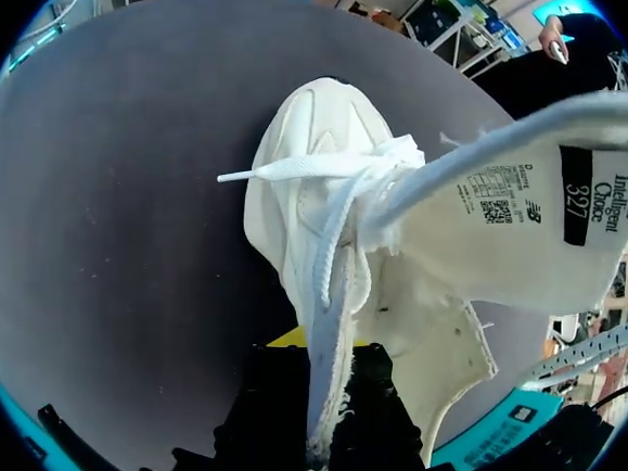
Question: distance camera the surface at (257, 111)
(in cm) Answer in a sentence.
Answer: The camera is separated from the surface at (257, 111) by 16.3 cm.

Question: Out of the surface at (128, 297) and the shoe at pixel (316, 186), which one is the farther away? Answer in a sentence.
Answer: Between the surface at (128, 297) and the shoe at pixel (316, 186), the greater distance from the camera belongs to the surface at (128, 297).

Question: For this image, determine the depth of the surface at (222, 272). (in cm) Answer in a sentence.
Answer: The camera is separated from the surface at (222, 272) by 14.5 cm.

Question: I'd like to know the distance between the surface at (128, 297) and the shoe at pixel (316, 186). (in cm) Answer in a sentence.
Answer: In the real scene, the surface at (128, 297) and the shoe at pixel (316, 186) are separated by 15.1 cm, point to point.

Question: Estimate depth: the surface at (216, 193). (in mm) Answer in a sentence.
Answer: In camera coordinates, the surface at (216, 193) has a depth of 148 mm.

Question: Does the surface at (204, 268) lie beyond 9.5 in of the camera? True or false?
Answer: False.

